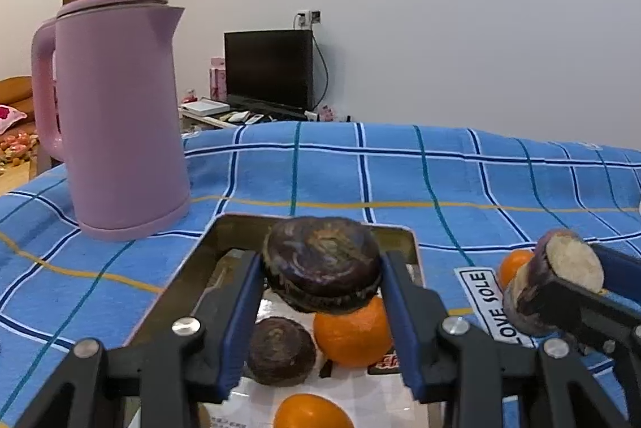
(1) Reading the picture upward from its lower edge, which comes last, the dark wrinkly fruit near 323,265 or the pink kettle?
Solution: The pink kettle.
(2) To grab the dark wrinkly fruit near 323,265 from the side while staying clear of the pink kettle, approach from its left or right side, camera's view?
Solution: Right.
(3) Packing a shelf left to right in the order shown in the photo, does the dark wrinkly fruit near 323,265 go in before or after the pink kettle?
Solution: After.
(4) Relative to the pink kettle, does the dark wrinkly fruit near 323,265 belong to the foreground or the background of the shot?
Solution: The foreground.
